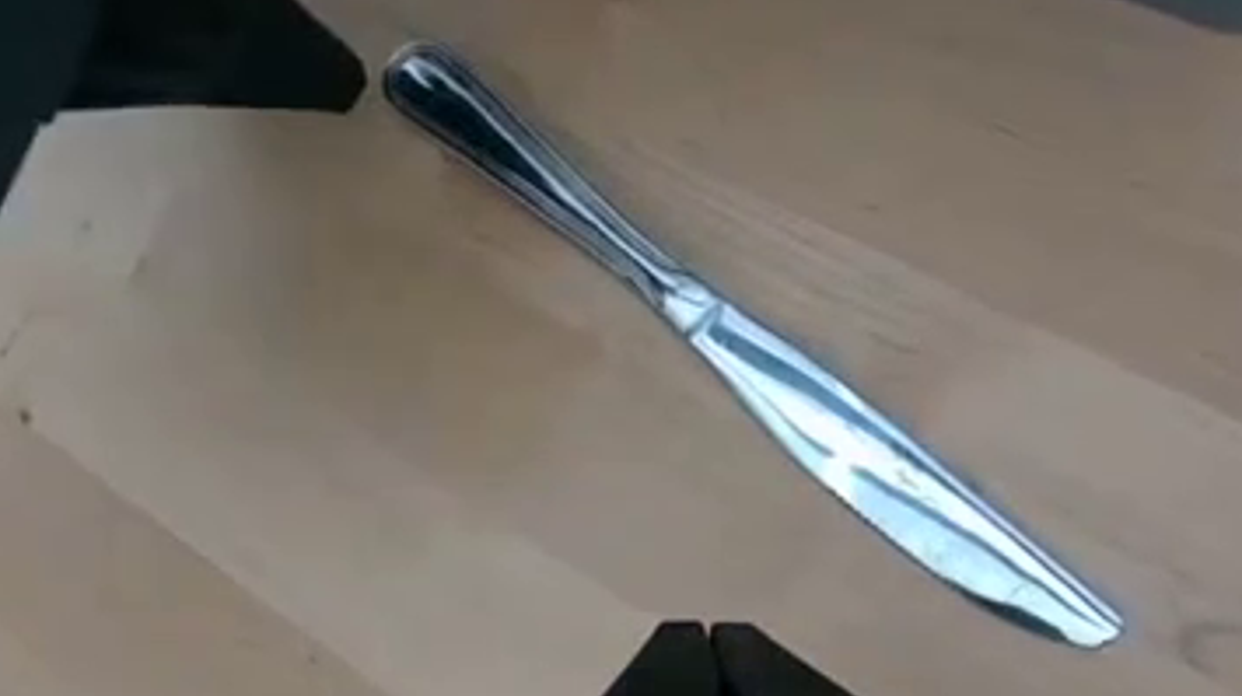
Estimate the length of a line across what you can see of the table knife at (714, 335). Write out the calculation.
Real size ≈ 22.1 cm
Edges: (388, 63), (1092, 649)
Apparent size = √((1092 - 388)² + (649 - 63)²) = 916 px
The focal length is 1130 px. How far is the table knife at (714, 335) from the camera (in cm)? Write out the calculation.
Distance = focal length × real size / apparent size = 1130 × 22.1 / 916 = 27.3 cm
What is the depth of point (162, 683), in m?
0.281
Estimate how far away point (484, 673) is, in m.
0.257
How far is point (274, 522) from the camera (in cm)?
28.1
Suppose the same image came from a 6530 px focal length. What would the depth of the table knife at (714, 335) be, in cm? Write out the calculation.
Distance = focal length × real size / apparent size = 6530 × 22.1 / 916 = 157.5 cm
